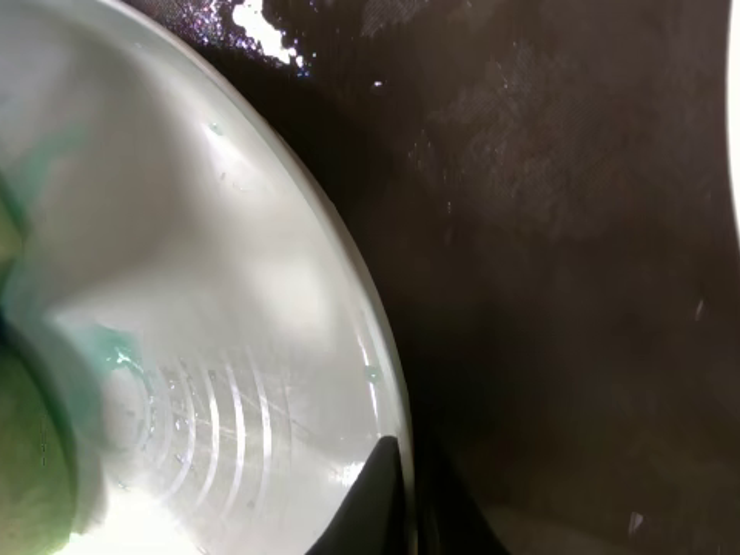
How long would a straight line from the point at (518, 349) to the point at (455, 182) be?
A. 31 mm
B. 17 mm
A. 31 mm

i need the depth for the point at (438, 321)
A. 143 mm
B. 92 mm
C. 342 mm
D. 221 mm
B. 92 mm

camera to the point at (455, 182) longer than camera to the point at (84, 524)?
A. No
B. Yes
A. No

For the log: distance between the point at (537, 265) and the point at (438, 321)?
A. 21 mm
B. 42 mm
A. 21 mm

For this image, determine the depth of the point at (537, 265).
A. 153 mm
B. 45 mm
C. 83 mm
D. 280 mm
C. 83 mm

